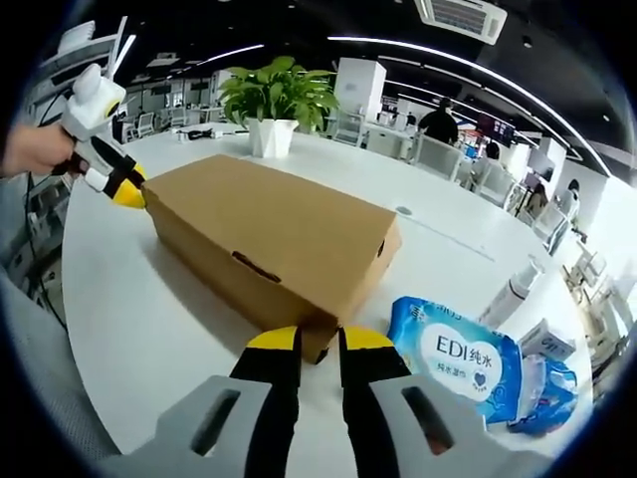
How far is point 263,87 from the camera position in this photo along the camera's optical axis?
47.7 cm

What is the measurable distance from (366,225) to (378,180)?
1.519 feet

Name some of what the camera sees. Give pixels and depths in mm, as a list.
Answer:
- blue wipes pack [458,360]: 132 mm
- closed cardboard box [269,244]: 144 mm

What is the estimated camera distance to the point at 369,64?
4.06 metres

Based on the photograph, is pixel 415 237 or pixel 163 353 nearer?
pixel 163 353

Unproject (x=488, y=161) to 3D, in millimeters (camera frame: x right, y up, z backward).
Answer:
(1943, 857, -1733)

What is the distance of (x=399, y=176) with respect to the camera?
68.1cm

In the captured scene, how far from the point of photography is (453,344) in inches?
5.79

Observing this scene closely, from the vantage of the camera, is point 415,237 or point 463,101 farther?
point 463,101

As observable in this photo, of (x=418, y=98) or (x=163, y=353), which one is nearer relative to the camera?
(x=163, y=353)

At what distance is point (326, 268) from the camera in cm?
13.3

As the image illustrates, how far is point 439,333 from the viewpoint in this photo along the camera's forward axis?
0.16m

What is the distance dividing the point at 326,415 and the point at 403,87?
6.94 metres

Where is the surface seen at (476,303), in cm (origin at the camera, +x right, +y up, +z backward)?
(23.7, -10.2, -24.2)

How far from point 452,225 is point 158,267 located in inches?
22.99

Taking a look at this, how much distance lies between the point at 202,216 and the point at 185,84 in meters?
7.54

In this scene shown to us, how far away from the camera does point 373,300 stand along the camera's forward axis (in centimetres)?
23.4

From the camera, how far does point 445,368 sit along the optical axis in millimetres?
127
